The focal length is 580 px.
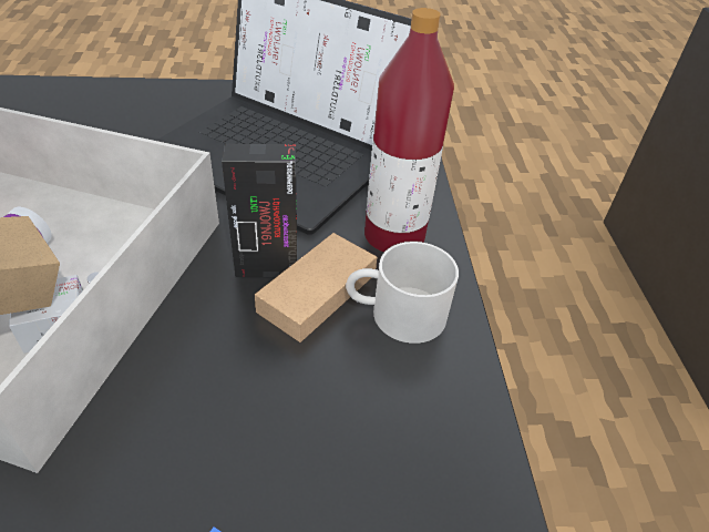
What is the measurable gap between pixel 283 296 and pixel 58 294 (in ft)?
0.837

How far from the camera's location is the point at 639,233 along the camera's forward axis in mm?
1877

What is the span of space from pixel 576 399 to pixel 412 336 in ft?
3.451

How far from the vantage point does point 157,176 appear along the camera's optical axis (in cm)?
79.2

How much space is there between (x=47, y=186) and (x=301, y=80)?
1.454 ft

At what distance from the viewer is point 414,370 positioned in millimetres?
663

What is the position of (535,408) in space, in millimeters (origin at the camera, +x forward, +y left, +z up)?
(1527, -473, -373)

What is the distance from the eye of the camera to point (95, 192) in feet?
2.786

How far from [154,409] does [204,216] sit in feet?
0.910

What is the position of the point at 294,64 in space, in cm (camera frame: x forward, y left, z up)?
(97.9, 10.3, 34.3)

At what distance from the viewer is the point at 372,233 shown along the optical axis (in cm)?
79.8

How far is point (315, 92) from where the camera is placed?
98.0 centimetres

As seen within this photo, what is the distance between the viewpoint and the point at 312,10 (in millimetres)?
922

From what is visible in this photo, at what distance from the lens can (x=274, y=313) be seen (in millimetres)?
682

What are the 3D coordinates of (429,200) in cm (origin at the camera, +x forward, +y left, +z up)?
(75.9, -9.8, 8.6)

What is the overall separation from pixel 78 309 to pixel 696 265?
1600mm

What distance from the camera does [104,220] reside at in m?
0.814
